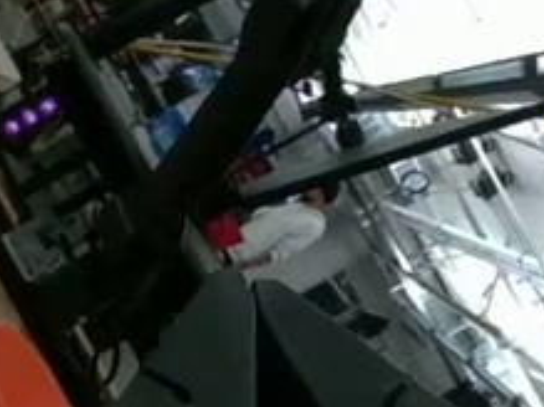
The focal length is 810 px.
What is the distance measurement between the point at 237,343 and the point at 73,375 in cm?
83.5

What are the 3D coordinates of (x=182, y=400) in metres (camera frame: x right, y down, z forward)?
(-0.008, 0.017, 0.070)

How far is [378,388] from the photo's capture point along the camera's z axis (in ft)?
0.24

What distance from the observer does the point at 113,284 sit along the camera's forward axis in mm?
798

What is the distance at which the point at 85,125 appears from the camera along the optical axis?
55.09 inches

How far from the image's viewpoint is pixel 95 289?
0.83 meters

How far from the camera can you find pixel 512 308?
4.61m

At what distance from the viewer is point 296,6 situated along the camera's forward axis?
0.66 metres

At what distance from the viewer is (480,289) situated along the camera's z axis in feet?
15.19

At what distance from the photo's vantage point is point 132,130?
1409 millimetres

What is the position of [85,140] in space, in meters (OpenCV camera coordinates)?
(-0.333, -0.113, 1.403)

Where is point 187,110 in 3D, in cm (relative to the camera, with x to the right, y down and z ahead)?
(-15.3, -16.7, 142.2)

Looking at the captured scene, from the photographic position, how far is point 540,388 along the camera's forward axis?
15.008 feet
